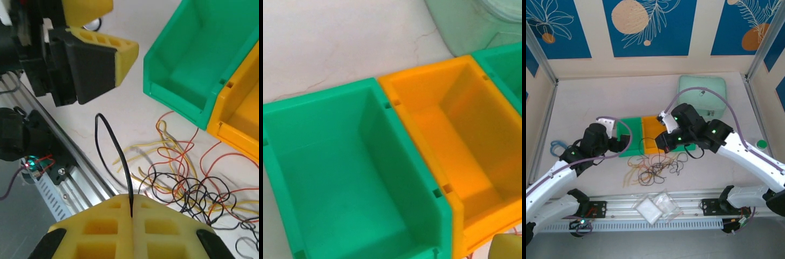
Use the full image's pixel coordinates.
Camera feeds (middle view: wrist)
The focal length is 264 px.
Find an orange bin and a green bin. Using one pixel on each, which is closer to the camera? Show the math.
Orange bin: pixel (466, 145), depth ~ 32.4 cm
Green bin: pixel (346, 191), depth ~ 27.3 cm
Depths: 27.3 < 32.4
Closer: green bin
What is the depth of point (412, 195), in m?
0.232
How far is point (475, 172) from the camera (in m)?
0.309
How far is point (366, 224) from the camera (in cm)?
26.2
